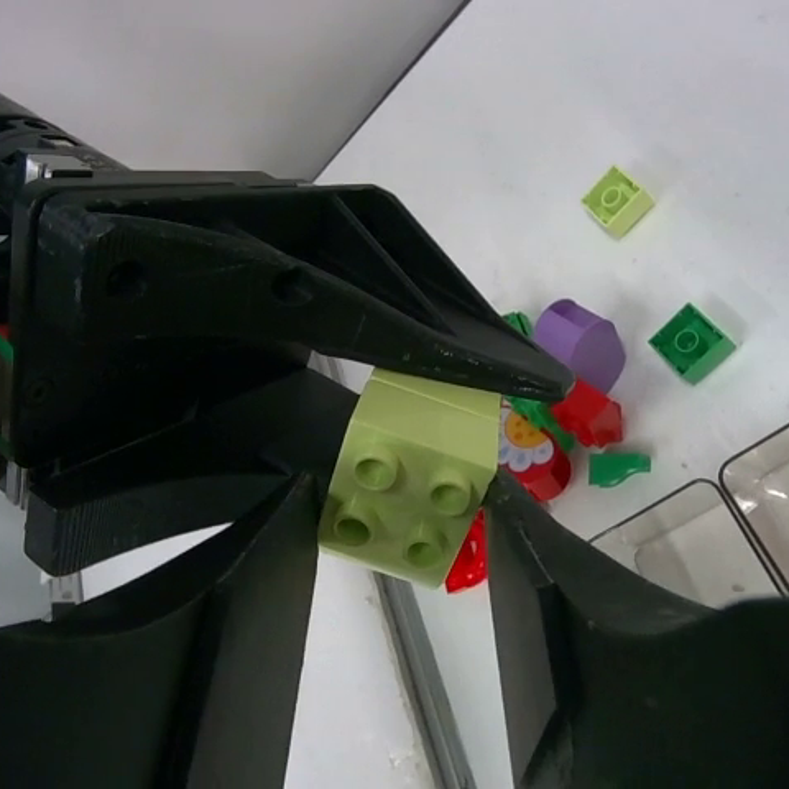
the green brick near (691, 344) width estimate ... 3.5 centimeters
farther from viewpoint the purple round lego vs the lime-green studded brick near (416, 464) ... the purple round lego
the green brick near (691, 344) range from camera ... 36.0 centimeters
